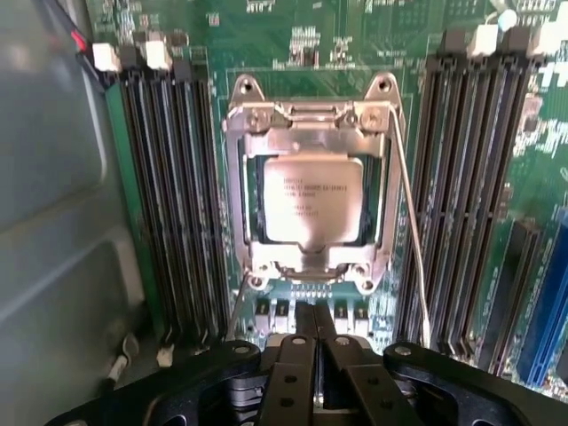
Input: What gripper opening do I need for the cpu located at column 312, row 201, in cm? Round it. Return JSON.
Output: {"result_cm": 4}
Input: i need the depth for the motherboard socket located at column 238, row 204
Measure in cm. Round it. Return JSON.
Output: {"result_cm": 17}
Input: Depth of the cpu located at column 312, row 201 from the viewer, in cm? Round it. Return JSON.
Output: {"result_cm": 15}
